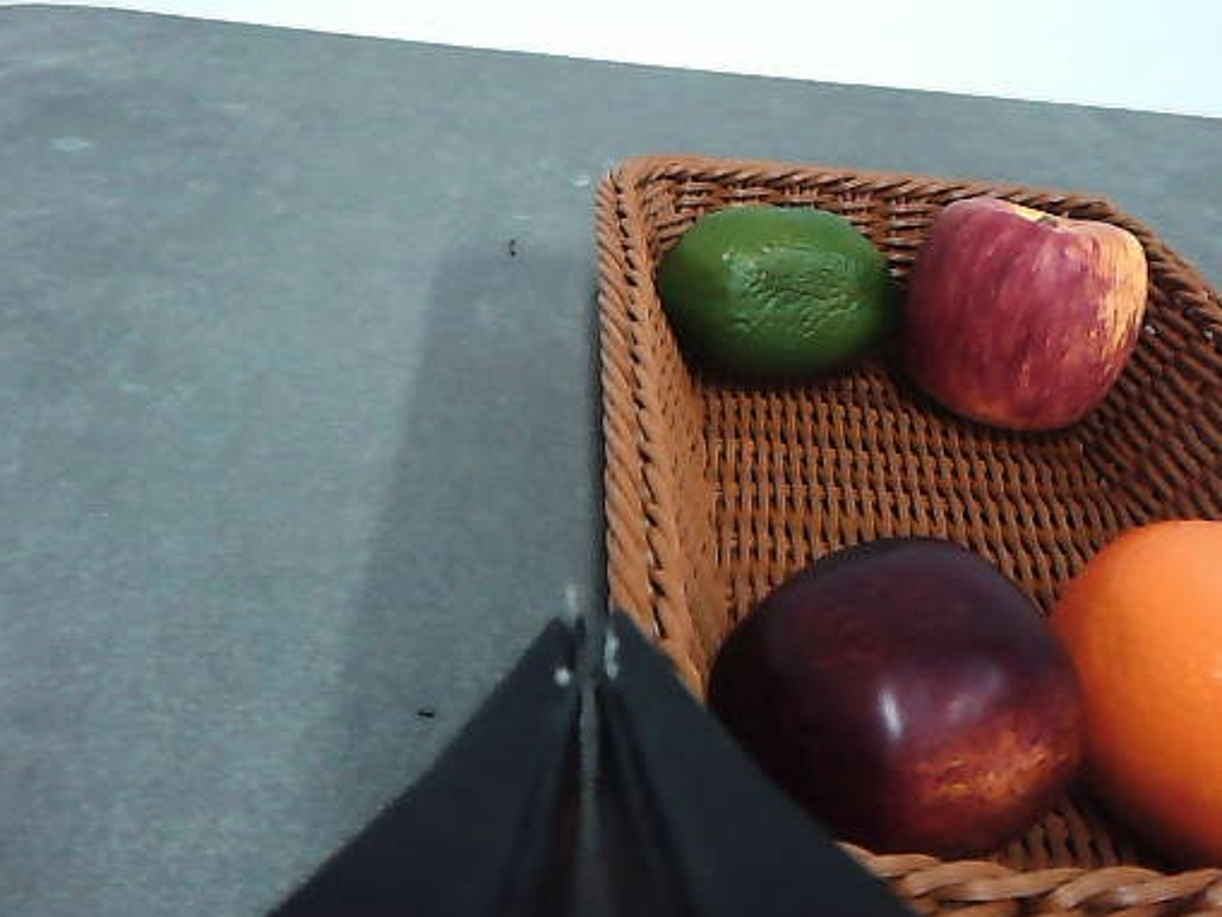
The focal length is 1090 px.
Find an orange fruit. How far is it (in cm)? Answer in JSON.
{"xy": [1196, 627], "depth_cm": 21.3}
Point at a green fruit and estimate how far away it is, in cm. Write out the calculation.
Location: (774, 291)
Edges: (776, 207), (776, 375)
Span in the image = 375 − 207 = 168 px
Real span ≈ 5.5 cm
Depth = focal length × real span ÷ span in the image = 1090 × 5.5 ÷ 168 = 35.7 cm
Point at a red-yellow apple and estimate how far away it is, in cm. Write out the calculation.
Location: (1026, 303)
Edges: (997, 426), (1045, 215)
Span in the image = √((1045 − 997)² + (426 − 215)²) = 216 px
Real span ≈ 6.6 cm
Depth = focal length × real span ÷ span in the image = 1090 × 6.6 ÷ 216 = 33.3 cm
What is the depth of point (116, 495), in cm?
31.2
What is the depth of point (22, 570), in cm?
28.5
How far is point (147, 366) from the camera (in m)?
0.367
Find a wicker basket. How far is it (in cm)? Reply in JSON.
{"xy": [738, 483], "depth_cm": 32.7}
